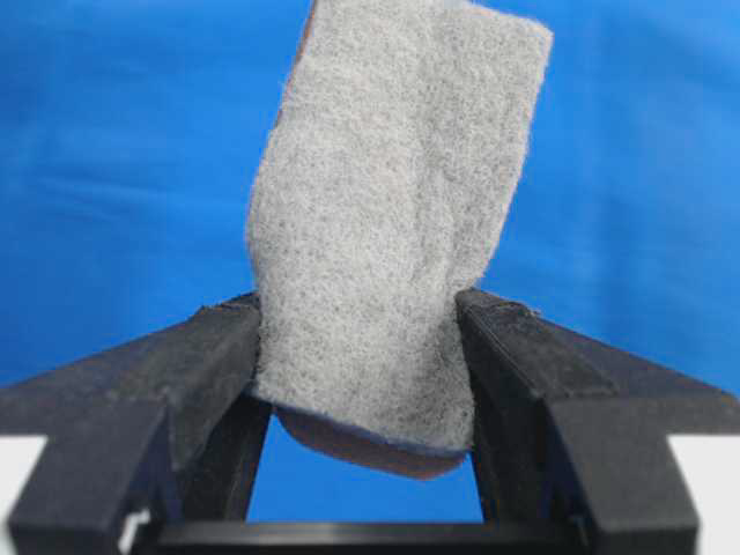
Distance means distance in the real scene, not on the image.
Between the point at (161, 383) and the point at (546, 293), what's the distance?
251 millimeters
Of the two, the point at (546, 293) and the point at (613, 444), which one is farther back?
The point at (546, 293)
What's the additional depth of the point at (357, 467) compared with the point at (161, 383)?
193 millimeters
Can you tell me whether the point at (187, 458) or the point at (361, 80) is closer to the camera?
The point at (187, 458)
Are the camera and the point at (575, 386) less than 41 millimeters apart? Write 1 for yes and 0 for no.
0
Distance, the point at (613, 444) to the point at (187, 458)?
58 millimeters
